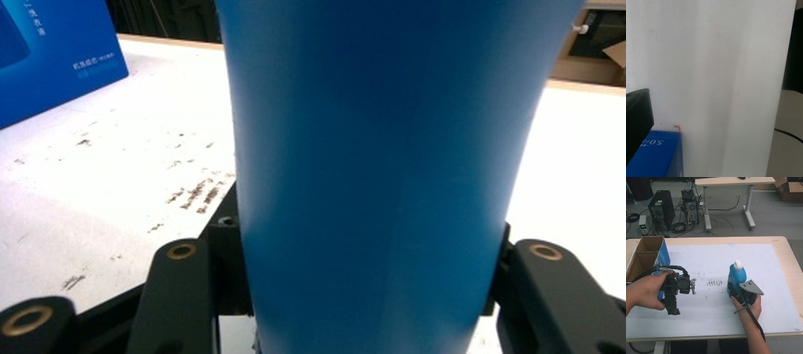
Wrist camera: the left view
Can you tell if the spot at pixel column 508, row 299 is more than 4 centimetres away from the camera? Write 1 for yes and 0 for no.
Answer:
1
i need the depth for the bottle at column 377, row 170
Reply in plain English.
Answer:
The camera sees the bottle at column 377, row 170 at a depth of 4.7 centimetres.
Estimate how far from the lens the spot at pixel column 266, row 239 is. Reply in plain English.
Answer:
The spot at pixel column 266, row 239 appears at a camera distance of 6.1 centimetres.
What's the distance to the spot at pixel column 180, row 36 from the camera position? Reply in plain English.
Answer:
The z-distance from the camera to the spot at pixel column 180, row 36 is 201.3 centimetres.
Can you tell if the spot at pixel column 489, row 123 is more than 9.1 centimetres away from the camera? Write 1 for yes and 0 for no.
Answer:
0
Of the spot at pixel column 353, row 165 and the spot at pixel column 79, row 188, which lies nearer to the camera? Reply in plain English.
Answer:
Comparing the spot at pixel column 353, row 165 and the spot at pixel column 79, row 188, the smaller distance from the camera belongs to the spot at pixel column 353, row 165.
